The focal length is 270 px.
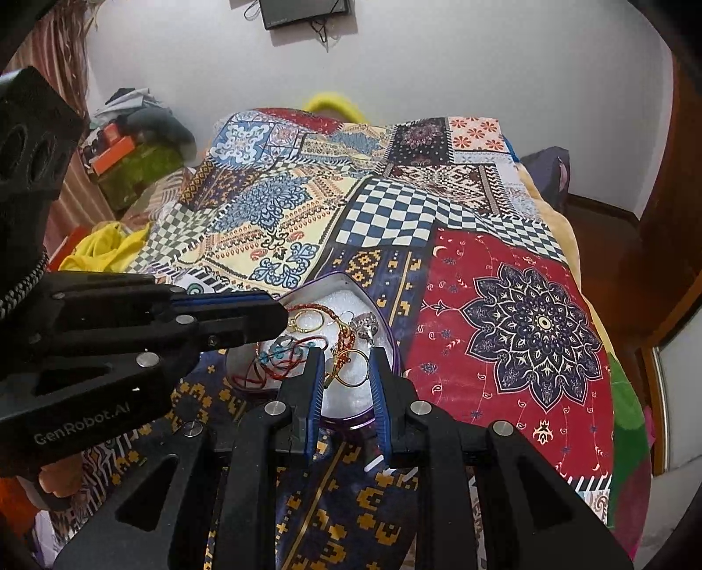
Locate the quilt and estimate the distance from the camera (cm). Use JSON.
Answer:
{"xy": [526, 315], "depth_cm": 15.2}

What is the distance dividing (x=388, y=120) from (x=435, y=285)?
1.25 metres

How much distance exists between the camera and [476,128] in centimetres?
48.3

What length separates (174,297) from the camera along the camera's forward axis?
0.349 ft

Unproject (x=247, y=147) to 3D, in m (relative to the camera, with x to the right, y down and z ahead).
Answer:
(-0.206, -0.311, 0.504)

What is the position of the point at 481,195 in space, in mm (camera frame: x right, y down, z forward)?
(218, -149, 367)

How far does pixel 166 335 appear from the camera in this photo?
0.238ft

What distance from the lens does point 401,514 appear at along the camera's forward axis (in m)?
0.09

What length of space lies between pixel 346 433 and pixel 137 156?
1.70 m

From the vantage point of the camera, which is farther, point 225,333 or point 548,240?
point 548,240

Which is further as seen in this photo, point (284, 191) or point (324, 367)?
point (284, 191)

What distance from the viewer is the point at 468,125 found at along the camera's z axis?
49.2 cm

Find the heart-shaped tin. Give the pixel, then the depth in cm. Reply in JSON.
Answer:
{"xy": [386, 333], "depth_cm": 13.8}

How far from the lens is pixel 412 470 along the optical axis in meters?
0.11

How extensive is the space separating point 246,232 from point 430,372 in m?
0.21

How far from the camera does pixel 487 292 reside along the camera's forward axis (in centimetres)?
17.2

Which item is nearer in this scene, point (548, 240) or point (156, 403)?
point (156, 403)

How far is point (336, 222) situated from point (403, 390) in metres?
0.20

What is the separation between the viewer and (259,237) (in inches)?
10.23
